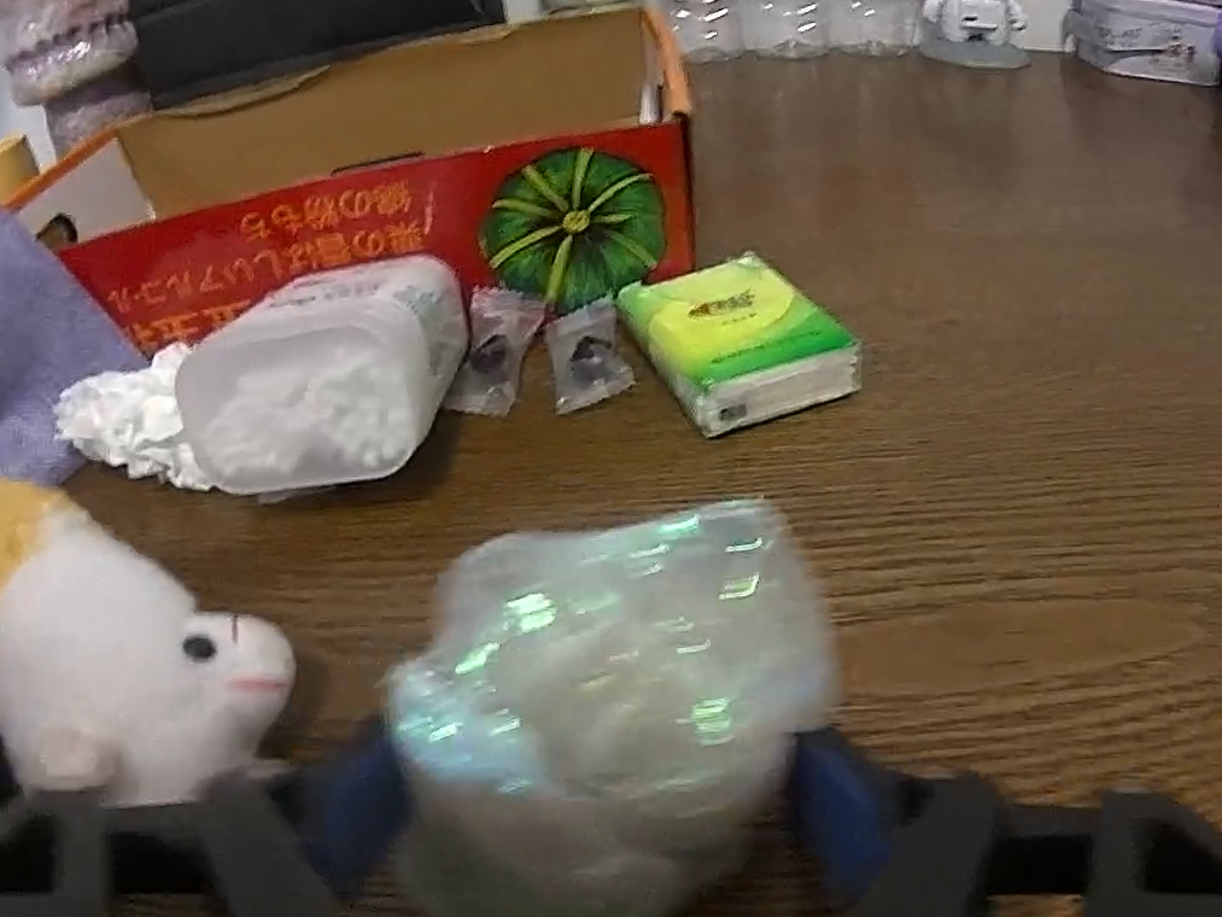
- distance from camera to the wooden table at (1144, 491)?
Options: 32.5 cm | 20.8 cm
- 20.8 cm
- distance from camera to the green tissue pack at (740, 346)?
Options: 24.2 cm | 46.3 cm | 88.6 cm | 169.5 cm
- 24.2 cm
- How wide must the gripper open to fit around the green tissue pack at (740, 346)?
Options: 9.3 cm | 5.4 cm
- 5.4 cm
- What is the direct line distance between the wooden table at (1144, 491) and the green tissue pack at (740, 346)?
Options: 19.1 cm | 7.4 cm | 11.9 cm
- 11.9 cm
